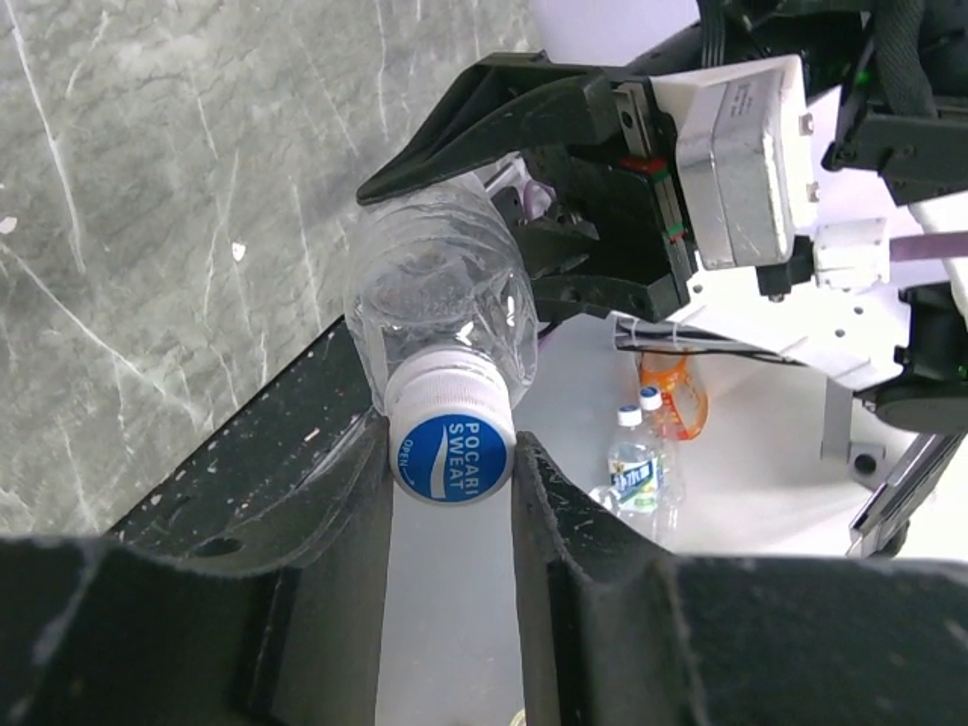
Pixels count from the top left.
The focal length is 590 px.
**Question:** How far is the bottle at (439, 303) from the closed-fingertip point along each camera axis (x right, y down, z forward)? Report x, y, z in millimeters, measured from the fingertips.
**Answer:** (-6, -36, 20)

